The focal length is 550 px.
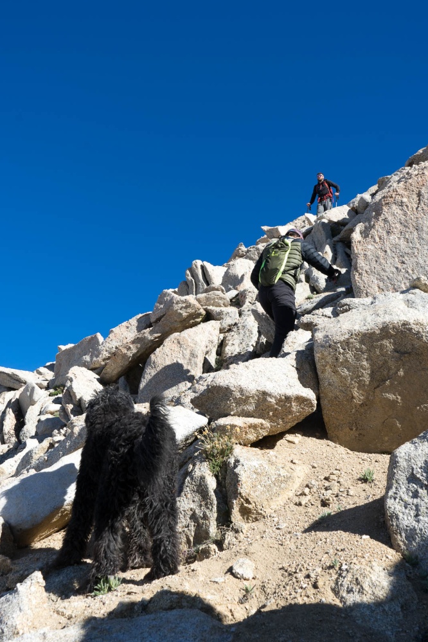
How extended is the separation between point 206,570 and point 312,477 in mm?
1740

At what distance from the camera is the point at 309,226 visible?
19399mm

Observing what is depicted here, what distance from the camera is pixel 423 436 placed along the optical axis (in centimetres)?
511

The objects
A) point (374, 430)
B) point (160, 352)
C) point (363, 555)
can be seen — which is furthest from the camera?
point (160, 352)

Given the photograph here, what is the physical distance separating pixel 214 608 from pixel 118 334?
1161 centimetres

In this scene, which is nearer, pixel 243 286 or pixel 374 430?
pixel 374 430

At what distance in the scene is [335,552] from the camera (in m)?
4.86

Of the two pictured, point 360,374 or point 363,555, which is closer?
point 363,555

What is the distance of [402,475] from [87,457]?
10.7 ft

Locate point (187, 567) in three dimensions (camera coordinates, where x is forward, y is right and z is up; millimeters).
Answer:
(5693, -270, -2464)

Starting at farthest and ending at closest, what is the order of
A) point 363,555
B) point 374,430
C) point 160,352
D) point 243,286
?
point 243,286 > point 160,352 > point 374,430 > point 363,555

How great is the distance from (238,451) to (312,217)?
15.5m

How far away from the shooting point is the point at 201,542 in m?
6.26

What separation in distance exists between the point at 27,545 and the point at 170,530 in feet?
8.80

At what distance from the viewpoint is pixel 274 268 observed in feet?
30.9

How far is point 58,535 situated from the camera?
24.4ft

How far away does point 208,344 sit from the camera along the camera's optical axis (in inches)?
492

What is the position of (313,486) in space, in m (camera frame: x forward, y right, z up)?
(6.35, 1.11, -1.86)

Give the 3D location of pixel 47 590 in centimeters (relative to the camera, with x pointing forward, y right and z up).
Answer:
(549, -162, -262)

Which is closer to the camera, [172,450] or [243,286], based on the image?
[172,450]

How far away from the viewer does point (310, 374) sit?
297 inches

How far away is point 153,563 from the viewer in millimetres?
5424

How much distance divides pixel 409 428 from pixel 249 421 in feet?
6.44
